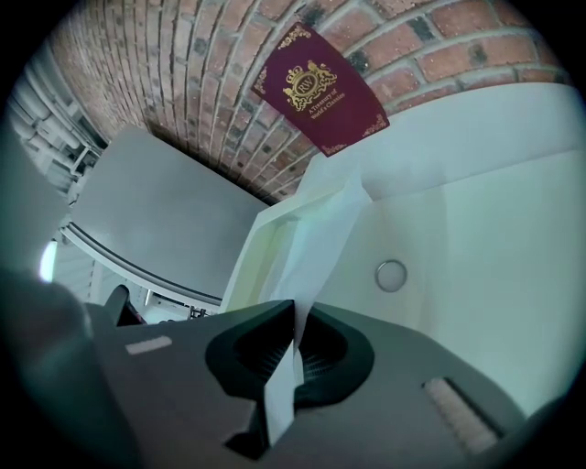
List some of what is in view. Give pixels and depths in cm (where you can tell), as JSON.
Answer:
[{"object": "tray", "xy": [261, 239], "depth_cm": 24.9}, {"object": "sheet", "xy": [326, 228]}]

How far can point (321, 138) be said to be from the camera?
9.91 inches

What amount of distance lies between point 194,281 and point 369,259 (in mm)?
605

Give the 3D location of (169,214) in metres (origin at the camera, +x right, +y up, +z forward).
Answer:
(-0.473, 0.066, 0.415)

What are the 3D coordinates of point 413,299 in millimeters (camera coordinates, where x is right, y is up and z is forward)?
(92, -52, 81)

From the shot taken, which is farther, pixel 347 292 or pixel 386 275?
pixel 347 292

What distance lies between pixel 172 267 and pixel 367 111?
0.717 metres

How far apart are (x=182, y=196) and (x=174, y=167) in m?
0.130

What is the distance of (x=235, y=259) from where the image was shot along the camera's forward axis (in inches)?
22.18

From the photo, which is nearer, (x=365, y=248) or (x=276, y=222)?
(x=365, y=248)

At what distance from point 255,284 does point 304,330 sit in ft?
0.532

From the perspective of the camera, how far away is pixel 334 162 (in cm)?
26.4

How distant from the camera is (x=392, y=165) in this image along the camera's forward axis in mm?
150

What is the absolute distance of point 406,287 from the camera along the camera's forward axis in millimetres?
88

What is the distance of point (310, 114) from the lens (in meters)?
0.209

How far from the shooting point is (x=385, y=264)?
11.0 centimetres

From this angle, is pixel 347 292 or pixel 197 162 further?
pixel 197 162

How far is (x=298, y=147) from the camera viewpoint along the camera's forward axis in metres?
0.359
